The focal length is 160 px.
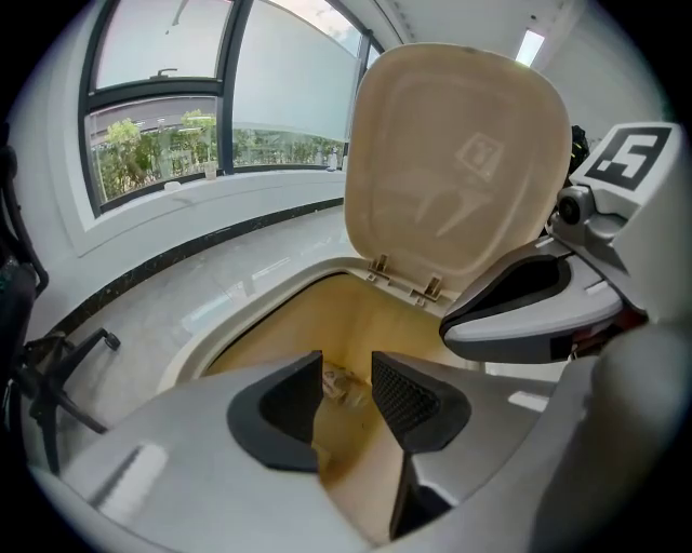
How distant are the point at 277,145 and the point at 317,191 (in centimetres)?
57.9

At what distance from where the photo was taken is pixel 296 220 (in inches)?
52.47

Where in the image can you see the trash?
(337, 385)

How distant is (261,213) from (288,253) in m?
0.449

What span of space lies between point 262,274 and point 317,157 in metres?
1.625

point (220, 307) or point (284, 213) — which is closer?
point (220, 307)

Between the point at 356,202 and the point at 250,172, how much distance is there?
1.384 metres

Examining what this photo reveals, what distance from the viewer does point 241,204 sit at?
91.6 cm

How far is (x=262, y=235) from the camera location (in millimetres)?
1053

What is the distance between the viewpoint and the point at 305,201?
4.596 feet

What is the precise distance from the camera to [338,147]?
5.934 feet

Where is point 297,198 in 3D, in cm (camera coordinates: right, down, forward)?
(-40.0, -66.4, 130.5)

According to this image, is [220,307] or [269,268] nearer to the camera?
[220,307]

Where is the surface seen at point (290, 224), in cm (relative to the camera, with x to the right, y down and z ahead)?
(-44.2, -41.7, 127.0)

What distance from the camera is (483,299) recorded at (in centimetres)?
8.1

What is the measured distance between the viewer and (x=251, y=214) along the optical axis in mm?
1014

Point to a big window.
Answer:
(162,120)

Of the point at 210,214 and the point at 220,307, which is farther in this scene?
the point at 210,214

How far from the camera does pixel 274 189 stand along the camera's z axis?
42.26 inches

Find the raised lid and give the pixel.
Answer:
[461,162]
